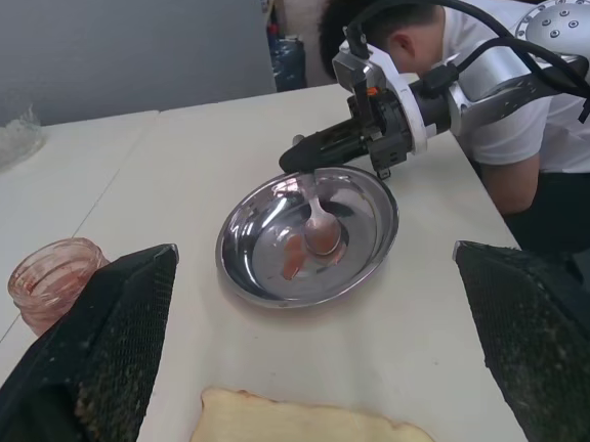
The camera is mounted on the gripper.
Which is the more faraway one, the white shirt at (530, 126) or the point at (300, 322)? Use a full sentence. Out of the white shirt at (530, 126) and the point at (300, 322), the one further from the camera is the white shirt at (530, 126).
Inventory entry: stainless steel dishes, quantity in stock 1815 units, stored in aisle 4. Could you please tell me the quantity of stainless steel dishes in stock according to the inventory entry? The inventory entry lists 1815 units in stock.
camera to the spoon at (318, 222) distance pls
[millimeters] Use a full sentence. Relative to the camera, the spoon at (318, 222) sits at a depth of 327 mm.
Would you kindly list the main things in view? Robot arm, spoon, metal dish, pinkish container, beige flat item, table, person
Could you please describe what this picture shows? A robot arm holds a spoon over a shiny metal dish on a white table, with a person in a white shirt leaning down in the background and dark gripper fingers at the edges of the view.
what depth is the point at (570, 300) at
[millimeters] Use a full sentence. The camera sees the point at (570, 300) at a depth of 66 mm.
Is it the case that the point at (285, 434) lies farther from the camera than the point at (60, 231)? Return a boolean. false
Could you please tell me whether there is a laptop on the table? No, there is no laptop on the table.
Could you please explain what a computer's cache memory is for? Cache memory keeps frequently used data close to the processor so it can be reached more quickly.
